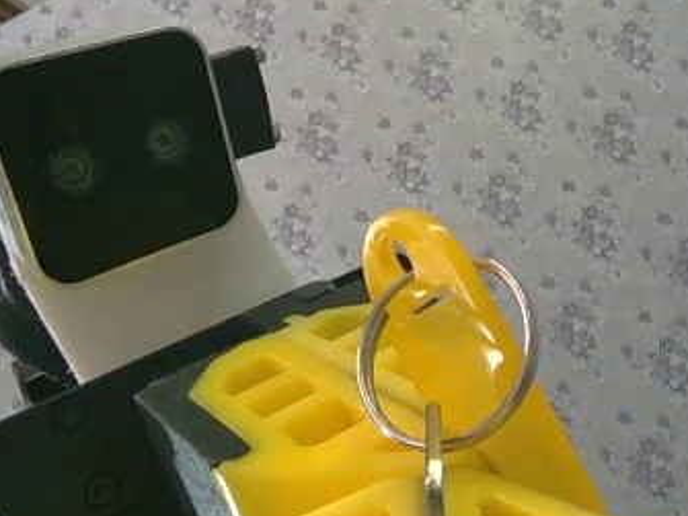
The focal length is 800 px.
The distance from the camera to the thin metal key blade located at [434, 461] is 8 centimetres.
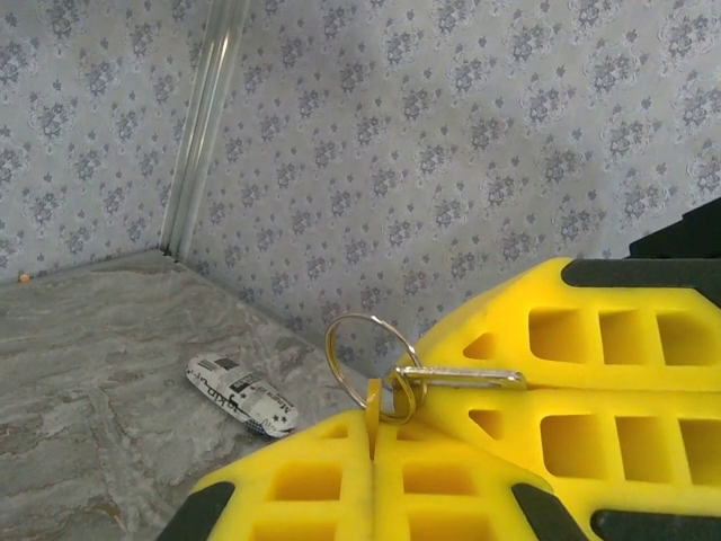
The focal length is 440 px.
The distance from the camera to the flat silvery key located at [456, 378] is 8 centimetres.
